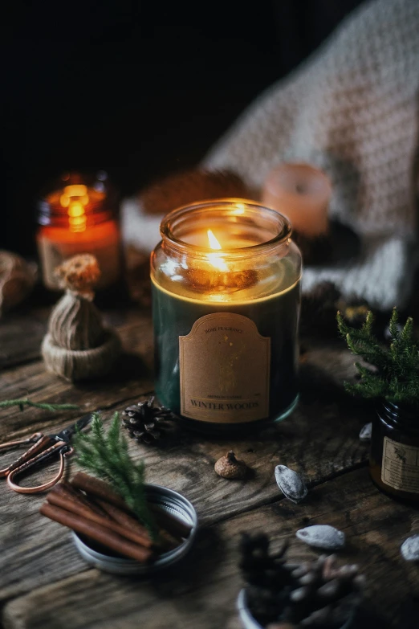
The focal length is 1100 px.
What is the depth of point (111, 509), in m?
0.63
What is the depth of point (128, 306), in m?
0.89
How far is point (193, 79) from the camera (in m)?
1.01
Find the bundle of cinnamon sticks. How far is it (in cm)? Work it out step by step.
Pixel: (111, 518)
Edges: (47, 494), (177, 544)
Apparent size = √((177 − 47)² + (544 − 494)²) = 139 px
Actual size ≈ 7.9 cm
Distance = focal length × actual size ÷ apparent size = 1100 × 7.9 ÷ 139 = 62.5 cm
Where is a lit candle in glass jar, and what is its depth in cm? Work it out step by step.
Pixel: (226, 313)
Edges: (223, 199), (229, 427)
Apparent size = √((229 − 223)² + (427 − 199)²) = 228 px
Actual size ≈ 14.2 cm
Distance = focal length × actual size ÷ apparent size = 1100 × 14.2 ÷ 228 = 68.5 cm
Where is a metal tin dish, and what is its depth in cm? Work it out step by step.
Pixel: (165, 558)
Edges: (95, 566), (194, 508)
Apparent size = √((194 − 95)² + (566 − 508)²) = 115 px
Actual size ≈ 6.4 cm
Distance = focal length × actual size ÷ apparent size = 1100 × 6.4 ÷ 115 = 61.2 cm
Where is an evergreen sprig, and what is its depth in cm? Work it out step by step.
Pixel: (115, 465)
Edges: (91, 418), (156, 534)
Apparent size = √((156 − 91)² + (534 − 418)²) = 133 px
Actual size ≈ 7.8 cm
Distance = focal length × actual size ÷ apparent size = 1100 × 7.8 ÷ 133 = 64.5 cm
